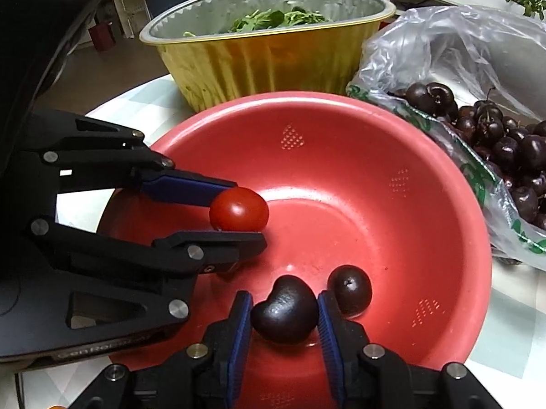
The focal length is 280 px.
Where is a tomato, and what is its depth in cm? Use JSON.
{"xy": [238, 209], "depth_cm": 14.1}
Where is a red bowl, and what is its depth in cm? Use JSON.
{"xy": [354, 186], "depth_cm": 17.8}
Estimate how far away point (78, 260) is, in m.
0.07
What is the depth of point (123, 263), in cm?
8.4
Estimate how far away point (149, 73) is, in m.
1.37
